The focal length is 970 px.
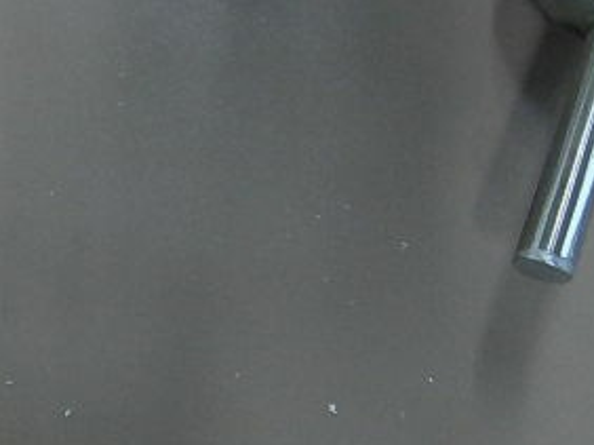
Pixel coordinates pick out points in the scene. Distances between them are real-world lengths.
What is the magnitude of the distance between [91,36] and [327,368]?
0.16 metres

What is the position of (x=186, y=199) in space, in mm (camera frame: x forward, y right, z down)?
(369, -42, -9)

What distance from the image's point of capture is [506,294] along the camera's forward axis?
0.38 meters

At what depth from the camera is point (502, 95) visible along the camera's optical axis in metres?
0.39

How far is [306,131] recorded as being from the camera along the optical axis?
377 mm

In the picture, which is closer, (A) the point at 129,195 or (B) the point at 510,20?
(A) the point at 129,195

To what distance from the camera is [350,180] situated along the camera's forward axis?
376 millimetres

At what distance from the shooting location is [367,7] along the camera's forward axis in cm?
38.7

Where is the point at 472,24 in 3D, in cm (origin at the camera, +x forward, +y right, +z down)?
(39.0, 6.7, -7.7)

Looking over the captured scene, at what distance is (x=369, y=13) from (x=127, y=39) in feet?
0.31

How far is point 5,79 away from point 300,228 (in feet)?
0.42

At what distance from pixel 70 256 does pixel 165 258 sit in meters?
0.04

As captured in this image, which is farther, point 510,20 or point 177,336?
point 510,20

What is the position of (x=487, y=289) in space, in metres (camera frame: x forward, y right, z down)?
(0.374, 0.069, 0.025)

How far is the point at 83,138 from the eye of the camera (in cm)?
36.9

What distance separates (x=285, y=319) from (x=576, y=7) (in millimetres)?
151

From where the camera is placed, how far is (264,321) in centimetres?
36.5

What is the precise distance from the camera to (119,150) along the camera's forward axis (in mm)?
369

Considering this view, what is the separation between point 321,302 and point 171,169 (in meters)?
0.07

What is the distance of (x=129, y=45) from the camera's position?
0.38 meters

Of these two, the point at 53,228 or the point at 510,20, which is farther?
the point at 510,20
